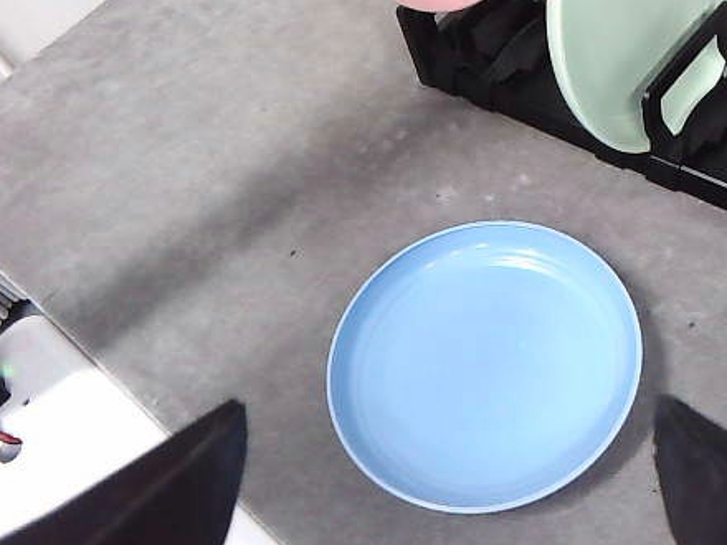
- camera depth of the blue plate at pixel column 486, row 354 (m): 0.479
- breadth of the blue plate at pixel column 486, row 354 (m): 0.194
